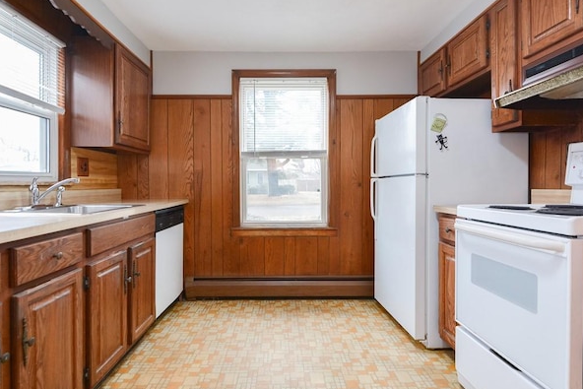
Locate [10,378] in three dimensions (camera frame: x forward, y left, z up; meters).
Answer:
(1.13, 0.92, -0.60)

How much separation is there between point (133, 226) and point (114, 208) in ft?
0.61

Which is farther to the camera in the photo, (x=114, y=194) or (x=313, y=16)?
(x=114, y=194)

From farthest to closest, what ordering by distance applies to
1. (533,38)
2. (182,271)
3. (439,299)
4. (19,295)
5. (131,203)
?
1. (182,271)
2. (131,203)
3. (439,299)
4. (533,38)
5. (19,295)

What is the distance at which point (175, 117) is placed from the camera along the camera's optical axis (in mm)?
3239

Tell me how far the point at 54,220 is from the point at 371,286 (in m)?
2.60

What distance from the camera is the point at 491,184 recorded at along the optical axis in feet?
7.29

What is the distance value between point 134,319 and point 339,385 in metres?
1.25

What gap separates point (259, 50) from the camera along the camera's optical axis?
3.20 m

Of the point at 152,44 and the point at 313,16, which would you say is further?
the point at 152,44

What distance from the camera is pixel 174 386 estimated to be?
1.80 metres

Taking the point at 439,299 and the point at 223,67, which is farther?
the point at 223,67

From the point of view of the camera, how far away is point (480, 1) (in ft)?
7.63

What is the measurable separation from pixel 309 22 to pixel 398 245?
1.78 meters

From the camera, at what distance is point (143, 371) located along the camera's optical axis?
1.94m

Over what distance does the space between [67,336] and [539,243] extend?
1.85 m

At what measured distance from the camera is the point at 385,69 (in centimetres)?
329

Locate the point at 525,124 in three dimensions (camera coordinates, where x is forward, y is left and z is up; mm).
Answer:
(1950, -1272, 380)

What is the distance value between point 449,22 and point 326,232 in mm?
1965

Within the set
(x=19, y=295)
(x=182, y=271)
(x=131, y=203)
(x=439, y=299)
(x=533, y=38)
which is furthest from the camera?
(x=182, y=271)

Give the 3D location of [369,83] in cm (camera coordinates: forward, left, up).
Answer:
(329, -72, 103)

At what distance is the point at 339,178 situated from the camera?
3281 millimetres

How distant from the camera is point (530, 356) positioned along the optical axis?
1.32 m
